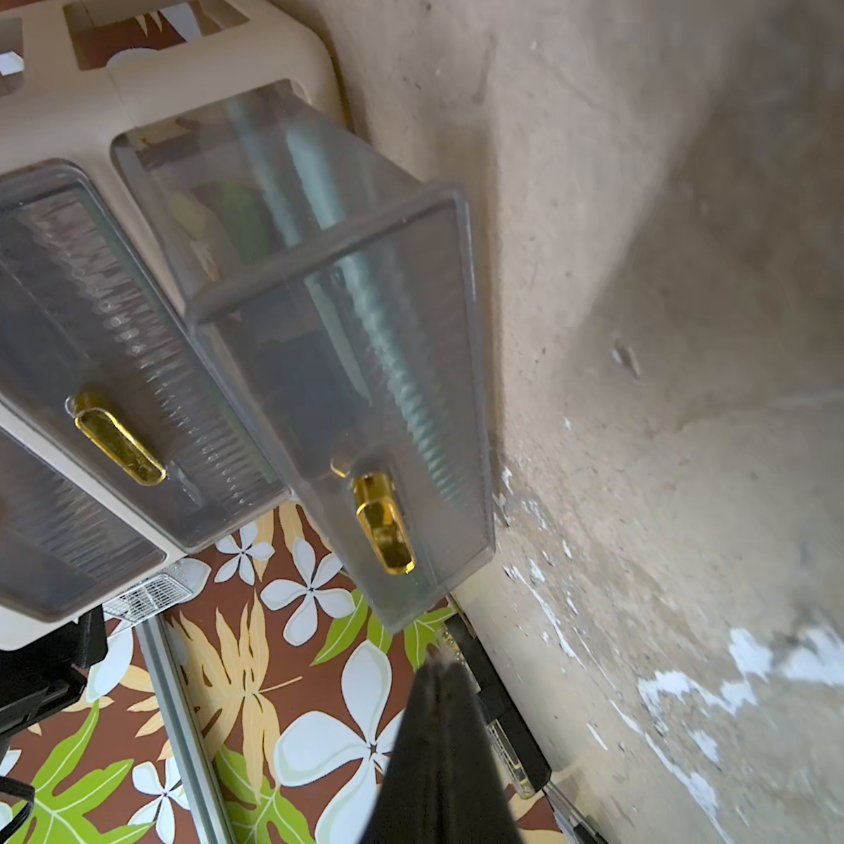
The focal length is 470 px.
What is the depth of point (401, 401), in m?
0.137
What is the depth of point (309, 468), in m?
0.131
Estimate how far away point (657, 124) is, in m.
0.072
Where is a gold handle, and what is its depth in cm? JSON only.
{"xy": [95, 420], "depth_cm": 18.3}
